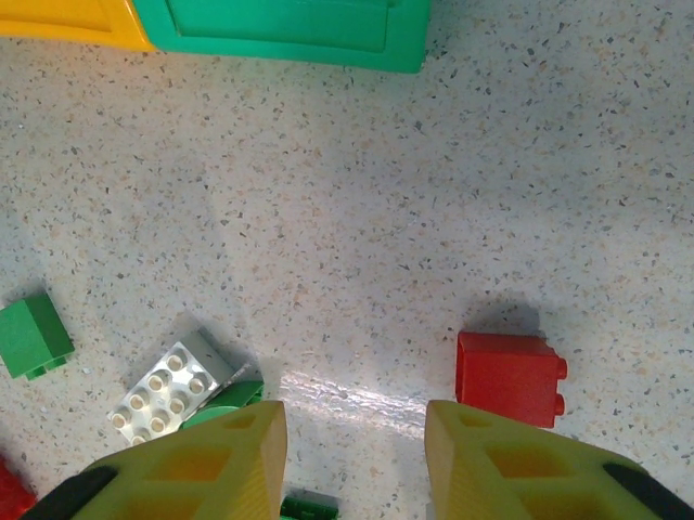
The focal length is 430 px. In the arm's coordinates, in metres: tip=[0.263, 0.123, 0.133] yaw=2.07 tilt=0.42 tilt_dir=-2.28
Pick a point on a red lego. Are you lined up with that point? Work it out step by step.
Red lego: at (510, 377)
Where the gripper would land: (392, 316)
Error right in the image ≈ 0.051 m
Error up in the image ≈ -0.019 m
Image right, in the arm's axes = (cos(yaw), sin(yaw)) = (cos(2.07), sin(2.07)) = (-0.479, 0.878)
Image up, in the arm's axes = (-sin(yaw), cos(yaw)) = (-0.878, -0.479)
Move = error right * image right + error up * image up = 0.051 * (-0.479, 0.878) + (-0.019) * (-0.878, -0.479) = (-0.008, 0.054) m
Goal = tip + move = (0.263, 0.123) + (-0.008, 0.054) = (0.255, 0.177) m
Length of the move = sqrt((-0.008)^2 + 0.054^2) = 0.055 m
Lined up (within 0.02 m)? 0.055 >= 0.02, so no
